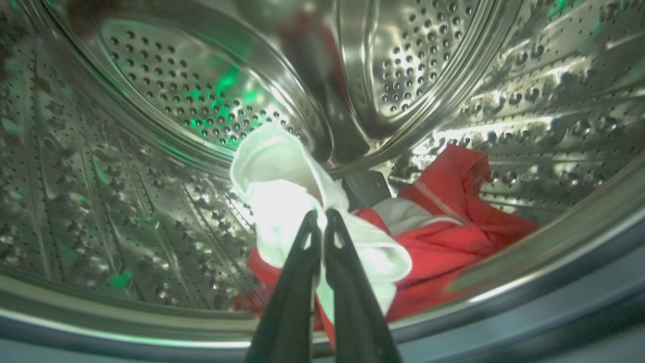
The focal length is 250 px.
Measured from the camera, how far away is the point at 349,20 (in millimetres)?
278

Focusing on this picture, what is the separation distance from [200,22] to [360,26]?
7.10 inches

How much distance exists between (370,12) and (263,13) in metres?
0.120

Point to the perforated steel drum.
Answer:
(151, 101)

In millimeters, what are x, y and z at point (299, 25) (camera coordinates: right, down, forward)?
(-27, -190, 274)

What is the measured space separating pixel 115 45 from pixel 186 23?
8.6 cm

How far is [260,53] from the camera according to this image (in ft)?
0.959

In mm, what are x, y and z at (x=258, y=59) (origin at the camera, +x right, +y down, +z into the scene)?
(-79, -164, 297)

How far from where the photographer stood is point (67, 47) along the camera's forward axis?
0.251 meters

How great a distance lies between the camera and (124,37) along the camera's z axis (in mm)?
261

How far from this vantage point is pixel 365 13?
277mm

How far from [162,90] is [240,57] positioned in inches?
4.03

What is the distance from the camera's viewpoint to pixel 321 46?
290 mm

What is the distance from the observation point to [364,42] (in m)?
0.294

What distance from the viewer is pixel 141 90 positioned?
28.9 cm
